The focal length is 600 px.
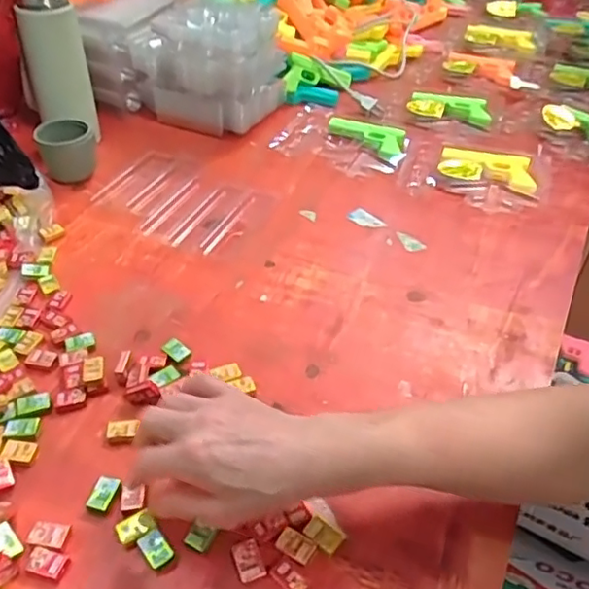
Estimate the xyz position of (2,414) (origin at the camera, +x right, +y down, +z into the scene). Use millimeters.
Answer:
(-239, 98, 488)

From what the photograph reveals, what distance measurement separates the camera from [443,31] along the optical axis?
1.073m

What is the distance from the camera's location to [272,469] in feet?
1.203

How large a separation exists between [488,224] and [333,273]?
19.8cm

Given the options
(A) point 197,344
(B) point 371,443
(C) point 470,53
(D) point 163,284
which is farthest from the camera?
(C) point 470,53

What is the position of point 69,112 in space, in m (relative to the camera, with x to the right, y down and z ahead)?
(-0.303, -0.245, 0.803)

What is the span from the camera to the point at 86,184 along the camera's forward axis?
2.473ft

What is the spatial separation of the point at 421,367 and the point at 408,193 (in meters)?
0.268

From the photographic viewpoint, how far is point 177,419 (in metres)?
0.394

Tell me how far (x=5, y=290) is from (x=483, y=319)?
47.5cm

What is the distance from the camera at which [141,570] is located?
403 mm

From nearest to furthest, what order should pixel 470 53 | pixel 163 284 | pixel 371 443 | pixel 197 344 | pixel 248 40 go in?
pixel 371 443
pixel 197 344
pixel 163 284
pixel 248 40
pixel 470 53

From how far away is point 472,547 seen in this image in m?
0.414

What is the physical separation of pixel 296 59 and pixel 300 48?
0.086 ft

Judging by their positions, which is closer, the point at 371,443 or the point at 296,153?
the point at 371,443

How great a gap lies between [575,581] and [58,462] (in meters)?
0.850

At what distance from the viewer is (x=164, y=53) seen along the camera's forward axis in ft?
2.580

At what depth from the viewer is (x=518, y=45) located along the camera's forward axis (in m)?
0.979

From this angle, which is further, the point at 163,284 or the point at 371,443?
the point at 163,284

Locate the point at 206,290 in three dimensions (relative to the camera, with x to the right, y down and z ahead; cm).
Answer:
(-8.9, -0.4, 60.6)

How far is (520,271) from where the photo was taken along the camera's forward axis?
0.622 metres

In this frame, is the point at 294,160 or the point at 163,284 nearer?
the point at 163,284

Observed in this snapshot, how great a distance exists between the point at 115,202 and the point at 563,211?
541 millimetres
